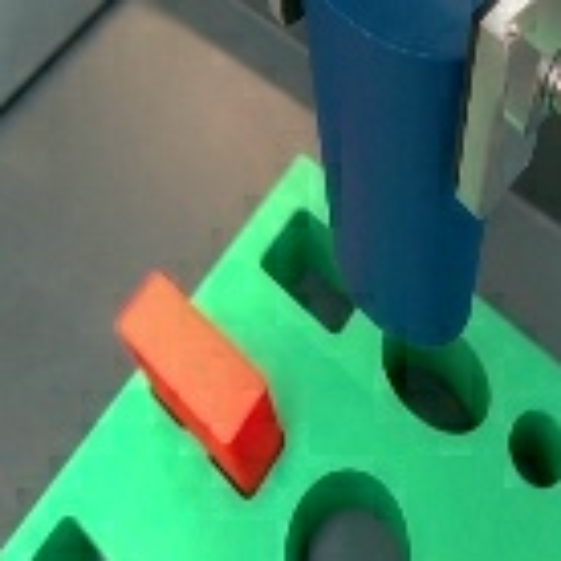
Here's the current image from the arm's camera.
Along the viewing direction, how far away is the spot at pixel 550,428? Use cm. Round it. Just the number.
Answer: 29
please estimate depth for the spot at pixel 554,91
Use cm. Round it. Just the number.
Answer: 10
Camera-to-spot at pixel 30,258 range? Use cm. Round it. Just the number.
Answer: 41
Estimate the true distance between the spot at pixel 30,258 and the spot at pixel 550,428. Use cm. Round it. Just the number.
Answer: 31
I'm trying to figure out if the spot at pixel 26,542 or the spot at pixel 42,302 is closer to the camera. Which?
Answer: spot at pixel 26,542
How much distance separates the camera from the spot at pixel 229,497? Use cm. Round it. Just the number.
Answer: 29
Estimate the real-world distance between the spot at pixel 335,469 and the spot at pixel 229,497. Use cm. Round it. Just the number.
Answer: 5
Tell me the distance between the camera and the spot at pixel 335,469. Use cm. Round it. Just the number.
Answer: 29
